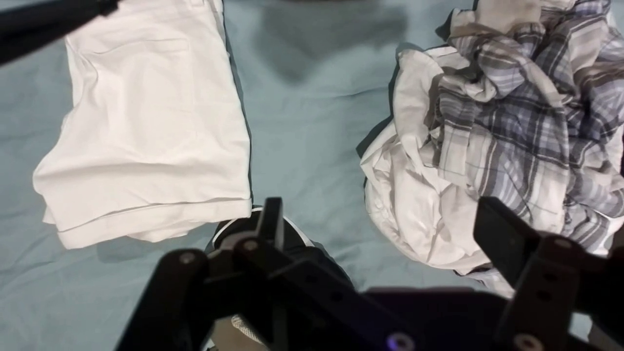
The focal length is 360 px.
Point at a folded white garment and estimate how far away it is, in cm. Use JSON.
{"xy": [156, 122], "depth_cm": 46.9}
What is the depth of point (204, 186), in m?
0.473
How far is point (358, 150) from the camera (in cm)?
50.9
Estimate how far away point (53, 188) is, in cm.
44.5
